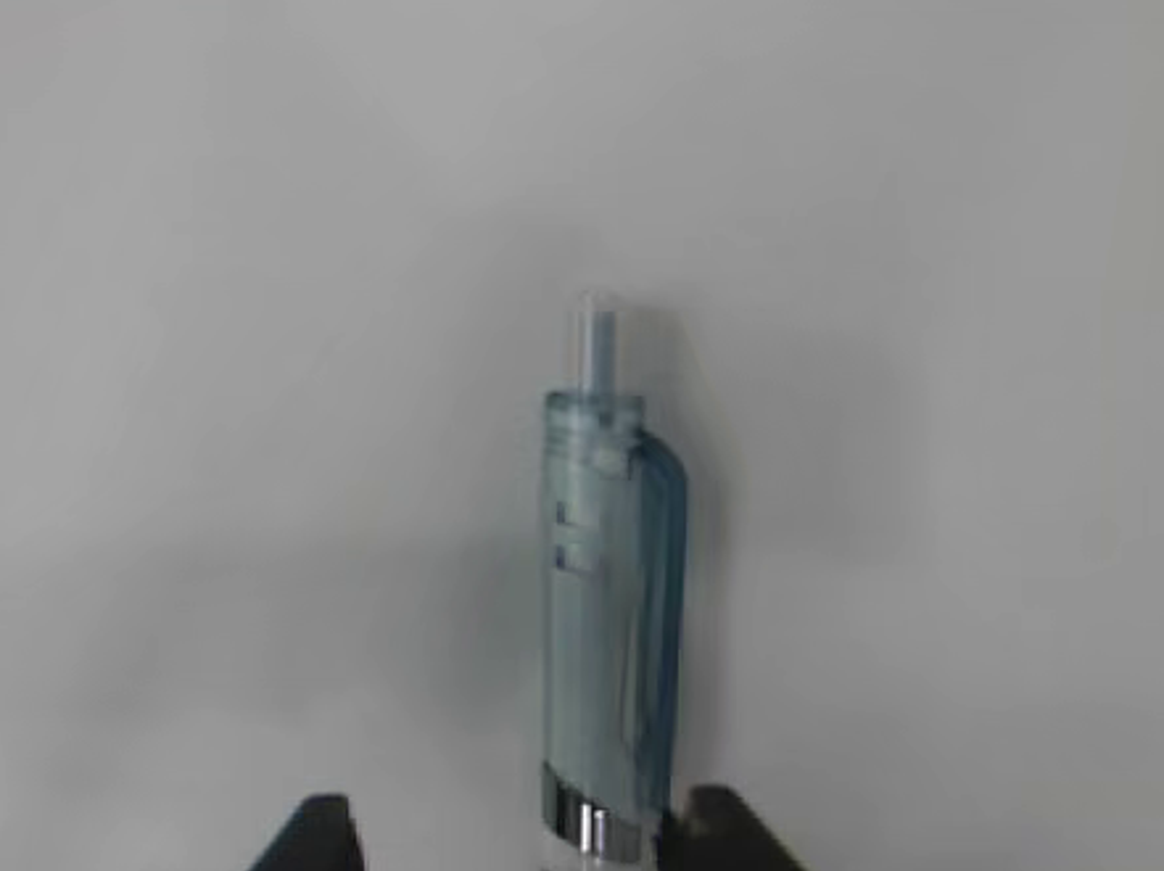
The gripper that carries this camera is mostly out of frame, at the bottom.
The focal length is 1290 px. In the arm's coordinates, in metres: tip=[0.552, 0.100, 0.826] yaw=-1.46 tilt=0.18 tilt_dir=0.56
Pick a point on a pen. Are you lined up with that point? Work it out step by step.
Pen: at (600, 661)
Where the gripper would land: (524, 698)
Gap right in the image ≈ 0.008 m
Gap up in the image ≈ 0.008 m
Image right, in the arm's axes = (cos(yaw), sin(yaw)) = (cos(-1.46), sin(-1.46)) = (0.111, -0.994)
Image up, in the arm's axes = (-sin(yaw), cos(yaw)) = (0.994, 0.111)
Move = gap right · image right + gap up · image up = 0.008 · (0.111, -0.994) + 0.008 · (0.994, 0.111) = (0.009, -0.007) m
New position = tip + move = (0.552, 0.100) + (0.009, -0.007) = (0.561, 0.093) m
Distance to move = √(0.009² + (-0.007)²) = 0.011 m
Lined up (within 0.02 m)? 0.011 < 0.02, so yes
